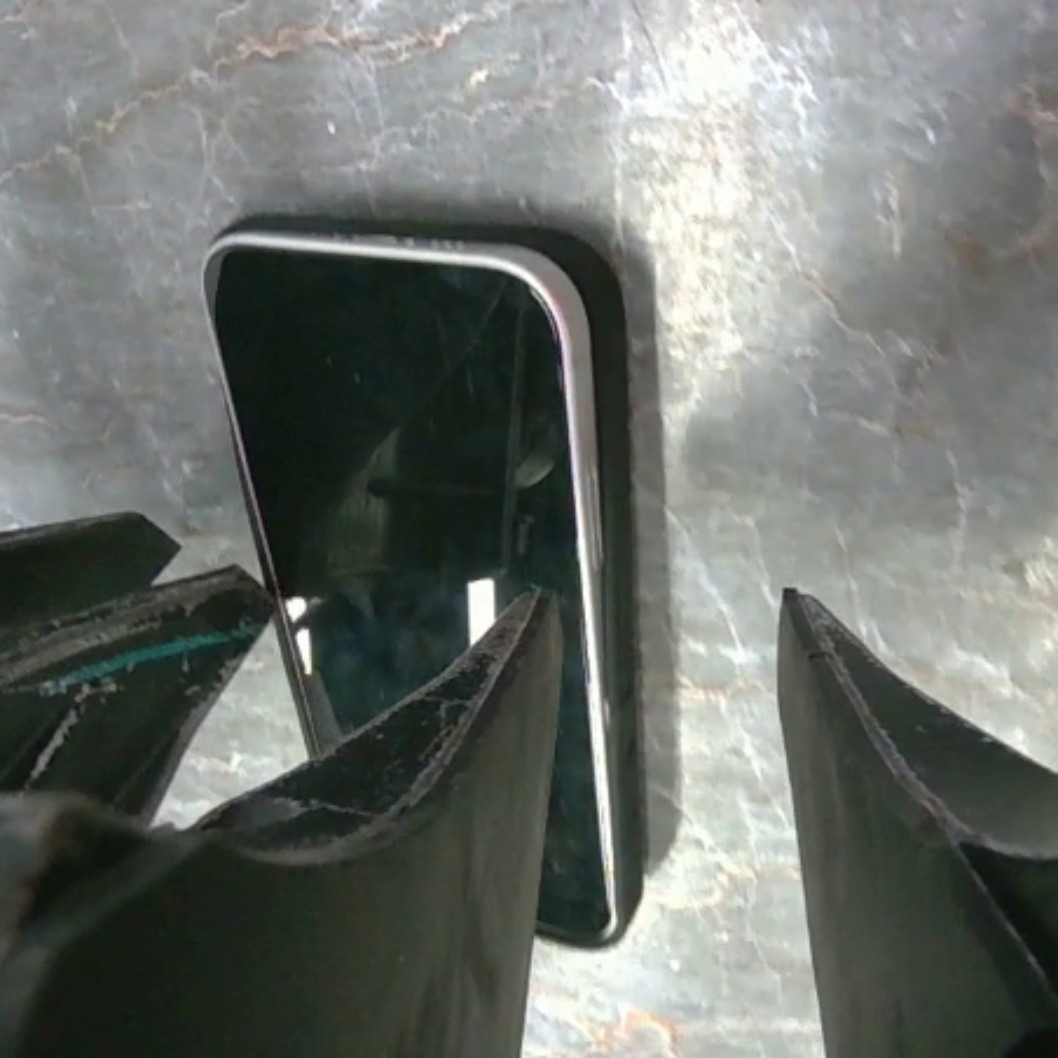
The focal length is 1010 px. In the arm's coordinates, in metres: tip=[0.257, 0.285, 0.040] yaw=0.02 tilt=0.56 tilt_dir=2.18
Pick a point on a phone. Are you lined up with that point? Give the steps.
Phone: at (420, 342)
Spot straight below the gripper: (727, 530)
Error right in the image ≈ -0.048 m
Error up in the image ≈ 0.034 m
Image right, in the arm's axes = (cos(yaw), sin(yaw)) = (cos(0.02), sin(0.02)) = (1.000, 0.020)
Image up, in the arm's axes = (-sin(yaw), cos(yaw)) = (-0.020, 1.000)
Move = error right · image right + error up · image up = -0.048 · (1.000, 0.020) + 0.034 · (-0.020, 1.000) = (-0.049, 0.033) m
New position = tip + move = (0.257, 0.285) + (-0.049, 0.033) = (0.208, 0.318) m
Length of the move = √((-0.049)² + 0.033²) = 0.059 m
Lined up (within 0.02 m)? 0.059 ≥ 0.02, so no
